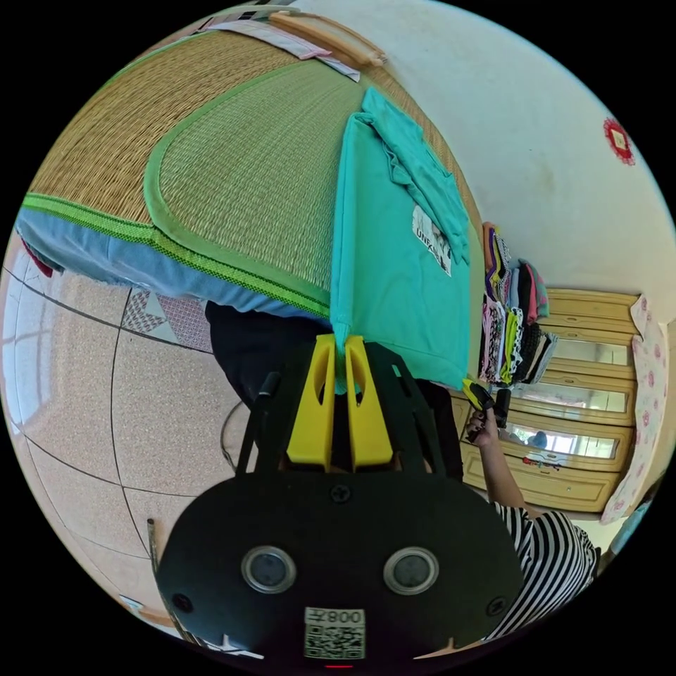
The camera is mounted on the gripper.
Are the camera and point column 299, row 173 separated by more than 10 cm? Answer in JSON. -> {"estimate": true}
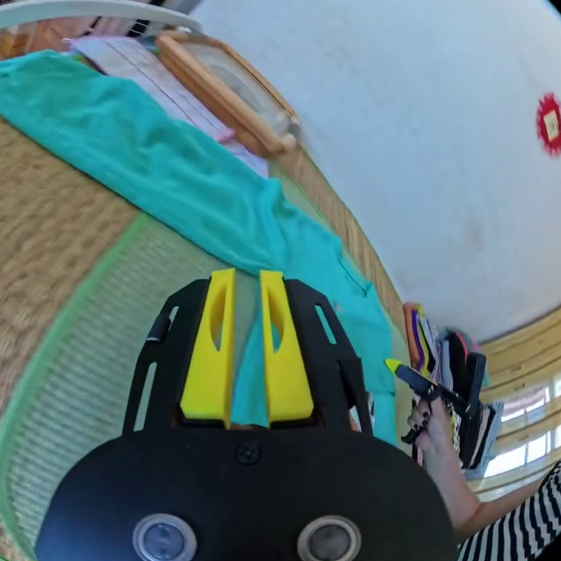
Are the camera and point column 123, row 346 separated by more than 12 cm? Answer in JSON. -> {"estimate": true}
